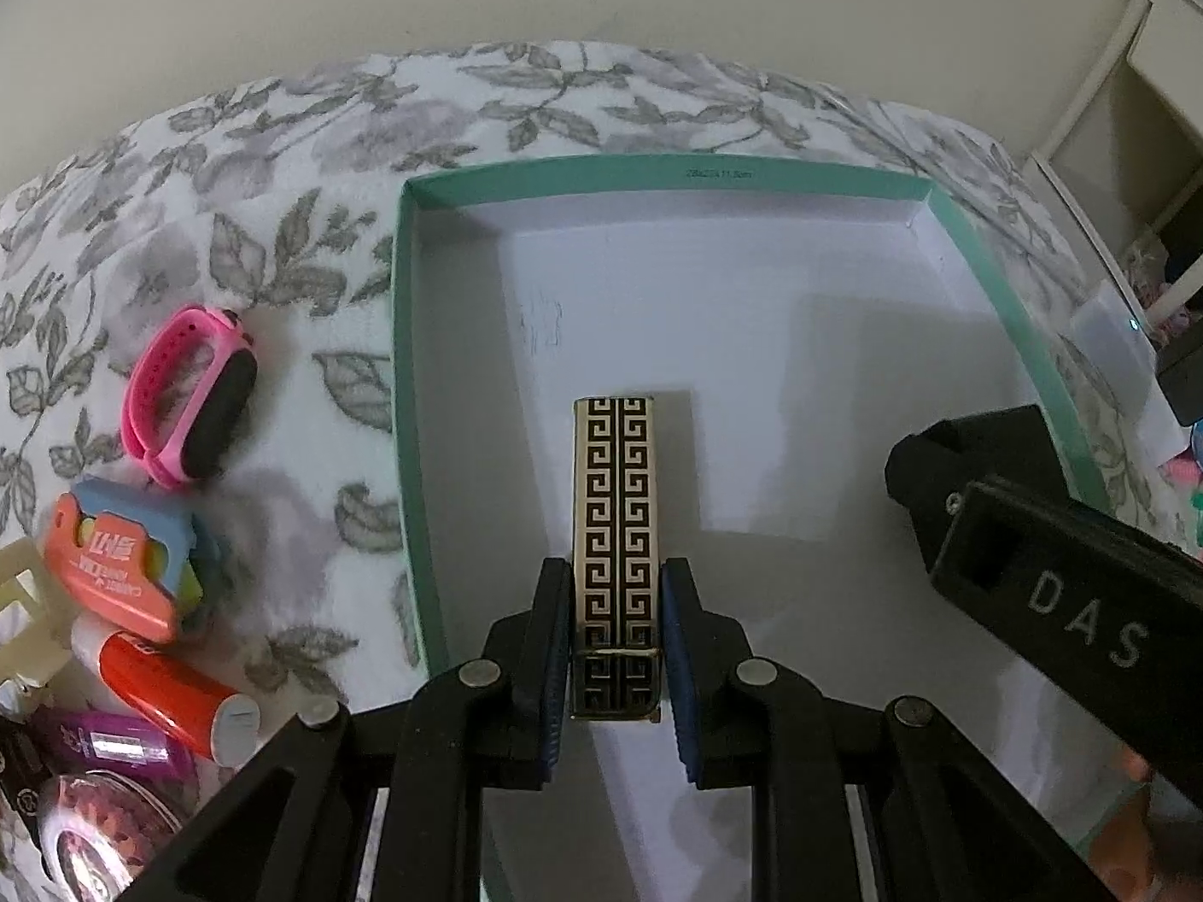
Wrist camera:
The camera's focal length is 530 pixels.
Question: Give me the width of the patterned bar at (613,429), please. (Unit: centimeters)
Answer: Roughly 1.9 cm.

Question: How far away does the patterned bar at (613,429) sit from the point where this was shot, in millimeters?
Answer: Roughly 134 mm.

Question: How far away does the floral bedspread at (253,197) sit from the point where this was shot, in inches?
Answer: Roughly 7.2 in.

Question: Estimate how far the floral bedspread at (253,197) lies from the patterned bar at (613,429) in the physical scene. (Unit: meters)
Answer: Roughly 0.204 m.

